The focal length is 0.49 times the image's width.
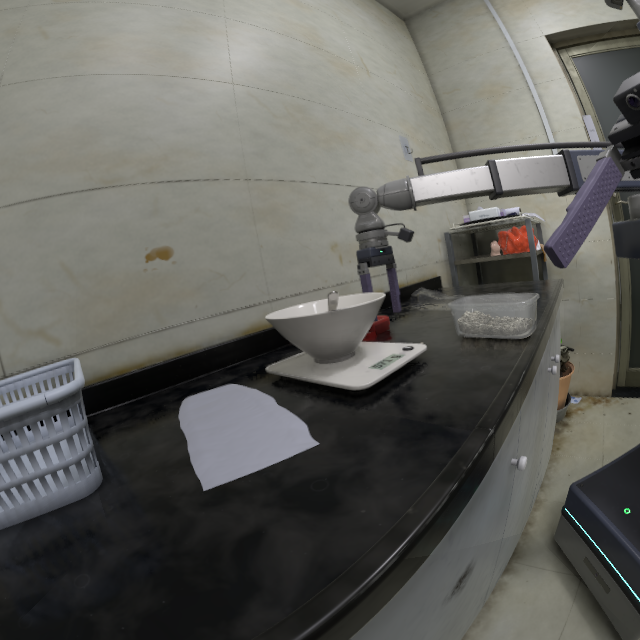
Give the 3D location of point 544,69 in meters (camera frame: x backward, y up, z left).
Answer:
(-0.965, 1.350, -1.210)

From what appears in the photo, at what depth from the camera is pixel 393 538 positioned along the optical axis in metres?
0.144

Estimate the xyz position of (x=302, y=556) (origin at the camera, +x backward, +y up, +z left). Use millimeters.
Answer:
(-144, -137, 10)

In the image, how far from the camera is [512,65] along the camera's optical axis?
1.084 meters

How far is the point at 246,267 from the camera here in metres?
0.684

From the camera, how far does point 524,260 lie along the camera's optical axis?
4.714 ft

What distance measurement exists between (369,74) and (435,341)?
1220 millimetres

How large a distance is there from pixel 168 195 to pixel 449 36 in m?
2.017

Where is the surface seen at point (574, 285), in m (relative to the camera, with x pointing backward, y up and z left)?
(-1.250, 0.182, -1.343)

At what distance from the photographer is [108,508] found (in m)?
0.191

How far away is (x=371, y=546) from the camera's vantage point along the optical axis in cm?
14.3

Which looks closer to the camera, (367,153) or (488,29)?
(367,153)

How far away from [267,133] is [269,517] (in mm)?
834

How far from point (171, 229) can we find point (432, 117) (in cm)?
159.0

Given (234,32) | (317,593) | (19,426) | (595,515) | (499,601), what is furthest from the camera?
(234,32)

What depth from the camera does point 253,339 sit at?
2.204 feet

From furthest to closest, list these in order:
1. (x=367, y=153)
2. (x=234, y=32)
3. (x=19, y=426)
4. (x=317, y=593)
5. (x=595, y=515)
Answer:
(x=367, y=153), (x=234, y=32), (x=595, y=515), (x=19, y=426), (x=317, y=593)

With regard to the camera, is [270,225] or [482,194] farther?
[270,225]

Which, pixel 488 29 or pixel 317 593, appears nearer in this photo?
pixel 317 593

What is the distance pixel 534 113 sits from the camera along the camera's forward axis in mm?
1123

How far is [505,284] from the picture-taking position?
102.0 centimetres

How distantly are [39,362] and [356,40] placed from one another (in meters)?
1.624

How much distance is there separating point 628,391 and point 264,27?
242.6cm
